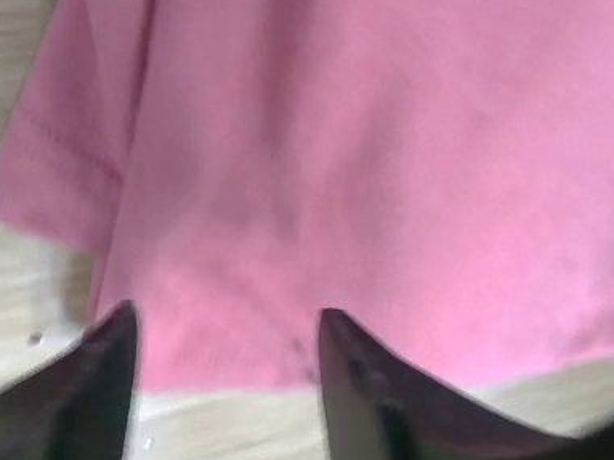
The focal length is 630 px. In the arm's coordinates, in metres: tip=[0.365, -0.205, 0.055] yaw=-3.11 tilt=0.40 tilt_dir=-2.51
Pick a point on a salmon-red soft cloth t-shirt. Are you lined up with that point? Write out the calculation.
Salmon-red soft cloth t-shirt: at (428, 92)
Where the gripper would land: (202, 254)
Error right in the picture ≈ 0.059 m
Error up in the picture ≈ 0.039 m
Picture right, in the arm's axes = (cos(yaw), sin(yaw)) = (cos(-3.11), sin(-3.11)) = (-1.000, -0.032)
Picture up, in the arm's axes = (-sin(yaw), cos(yaw)) = (0.032, -1.000)
Move = error right * picture right + error up * picture up = 0.059 * (-1.000, -0.032) + 0.039 * (0.032, -1.000) = (-0.058, -0.041) m
Target = tip + move = (0.365, -0.205) + (-0.058, -0.041) = (0.307, -0.246) m
Length of the move = sqrt((-0.058)^2 + (-0.041)^2) = 0.071 m
Lined up (within 0.02 m)? 0.071 >= 0.02, so no
